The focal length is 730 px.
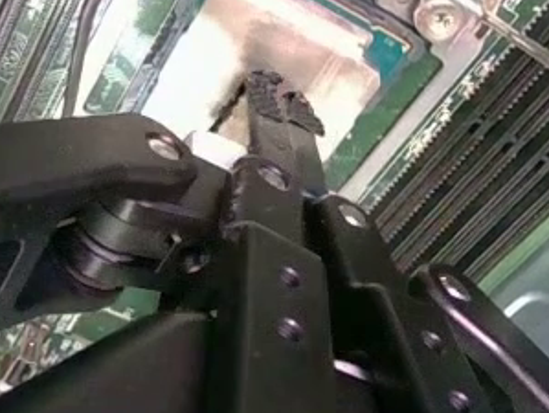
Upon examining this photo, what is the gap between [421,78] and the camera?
0.166m

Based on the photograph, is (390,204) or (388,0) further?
(390,204)

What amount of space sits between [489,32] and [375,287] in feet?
0.254

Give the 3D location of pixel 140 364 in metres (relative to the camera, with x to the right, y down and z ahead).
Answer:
(-0.014, 0.016, 0.075)

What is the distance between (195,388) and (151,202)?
0.039 meters

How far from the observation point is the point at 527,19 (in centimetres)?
16.0

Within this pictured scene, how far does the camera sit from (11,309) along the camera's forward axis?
10.0 centimetres

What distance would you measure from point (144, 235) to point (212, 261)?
1.2 centimetres

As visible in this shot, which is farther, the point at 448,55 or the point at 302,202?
the point at 448,55

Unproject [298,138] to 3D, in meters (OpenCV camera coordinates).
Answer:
(0.004, -0.013, 0.144)

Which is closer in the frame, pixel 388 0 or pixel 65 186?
pixel 65 186

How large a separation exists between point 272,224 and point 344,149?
0.071 m

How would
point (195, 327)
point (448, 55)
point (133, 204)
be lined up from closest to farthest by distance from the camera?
point (195, 327) < point (133, 204) < point (448, 55)

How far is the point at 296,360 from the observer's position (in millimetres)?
79

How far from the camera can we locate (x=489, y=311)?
4.78 inches

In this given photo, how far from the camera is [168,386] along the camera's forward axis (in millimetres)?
75

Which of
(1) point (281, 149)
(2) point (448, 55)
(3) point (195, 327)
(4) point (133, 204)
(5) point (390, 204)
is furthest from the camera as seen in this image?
(5) point (390, 204)

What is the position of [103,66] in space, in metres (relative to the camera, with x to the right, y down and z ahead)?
(-0.038, -0.031, 0.160)

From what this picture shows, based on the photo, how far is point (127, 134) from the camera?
0.361 feet

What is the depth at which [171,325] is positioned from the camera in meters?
0.083

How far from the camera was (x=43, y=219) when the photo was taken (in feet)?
0.304

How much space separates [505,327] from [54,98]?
0.108 meters

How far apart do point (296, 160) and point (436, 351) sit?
0.168 ft
